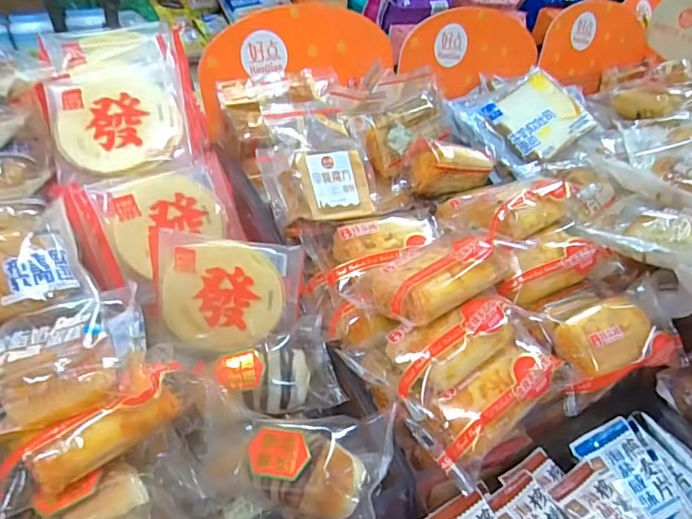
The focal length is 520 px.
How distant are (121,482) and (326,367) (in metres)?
0.175

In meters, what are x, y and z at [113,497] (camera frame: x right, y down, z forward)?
(-0.163, 0.169, 0.385)

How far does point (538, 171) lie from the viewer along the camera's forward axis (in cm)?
62.6

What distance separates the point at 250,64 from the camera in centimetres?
71.0

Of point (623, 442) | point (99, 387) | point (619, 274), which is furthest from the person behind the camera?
point (619, 274)

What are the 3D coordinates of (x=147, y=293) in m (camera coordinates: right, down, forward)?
(-0.189, 0.033, 0.520)

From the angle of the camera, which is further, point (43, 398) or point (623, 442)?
point (623, 442)

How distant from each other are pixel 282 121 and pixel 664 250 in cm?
40.9

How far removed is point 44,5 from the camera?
1.743 m

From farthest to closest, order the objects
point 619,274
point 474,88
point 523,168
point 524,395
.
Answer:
point 474,88, point 523,168, point 619,274, point 524,395

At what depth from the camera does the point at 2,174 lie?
513 mm

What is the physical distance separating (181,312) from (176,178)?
133 millimetres

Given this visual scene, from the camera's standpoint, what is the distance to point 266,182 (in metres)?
0.583

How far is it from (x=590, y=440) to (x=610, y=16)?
0.804 metres

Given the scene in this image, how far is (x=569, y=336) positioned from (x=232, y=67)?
52.8cm

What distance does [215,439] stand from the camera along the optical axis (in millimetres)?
437

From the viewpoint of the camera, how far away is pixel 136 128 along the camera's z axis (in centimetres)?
53.8

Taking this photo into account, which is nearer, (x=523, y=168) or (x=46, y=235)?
(x=46, y=235)

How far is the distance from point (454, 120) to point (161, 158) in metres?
0.367

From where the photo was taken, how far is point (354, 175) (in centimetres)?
53.8

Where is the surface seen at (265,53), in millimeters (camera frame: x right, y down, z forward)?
(-105, -275, 713)

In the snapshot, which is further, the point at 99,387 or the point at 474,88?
the point at 474,88

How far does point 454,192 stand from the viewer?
24.28 inches
